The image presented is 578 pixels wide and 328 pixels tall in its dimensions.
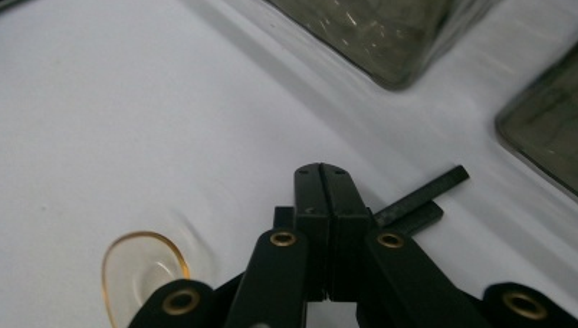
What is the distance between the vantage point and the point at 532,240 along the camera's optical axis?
10.8 centimetres

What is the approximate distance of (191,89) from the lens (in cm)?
13.7

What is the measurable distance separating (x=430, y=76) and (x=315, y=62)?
0.05 meters

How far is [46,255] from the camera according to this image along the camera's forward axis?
112 millimetres

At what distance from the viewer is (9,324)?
0.340 ft

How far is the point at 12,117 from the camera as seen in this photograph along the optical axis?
135 millimetres

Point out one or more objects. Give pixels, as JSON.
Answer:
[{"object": "clear spoon", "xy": [143, 269]}]

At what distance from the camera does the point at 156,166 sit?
0.12m

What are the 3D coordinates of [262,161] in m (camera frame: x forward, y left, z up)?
(0.123, 0.010, 0.001)

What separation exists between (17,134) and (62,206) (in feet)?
0.14

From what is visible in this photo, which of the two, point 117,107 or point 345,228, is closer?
point 345,228

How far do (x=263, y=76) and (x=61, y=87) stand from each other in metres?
0.09

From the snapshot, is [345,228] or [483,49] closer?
[345,228]

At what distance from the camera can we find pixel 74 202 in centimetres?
11.9

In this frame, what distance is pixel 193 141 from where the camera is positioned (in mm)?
127

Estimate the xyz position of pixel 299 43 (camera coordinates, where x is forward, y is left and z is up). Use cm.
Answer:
(14.4, -0.5, 5.5)

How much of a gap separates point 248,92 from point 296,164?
4.0 centimetres

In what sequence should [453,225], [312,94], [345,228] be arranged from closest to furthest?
[345,228] < [453,225] < [312,94]
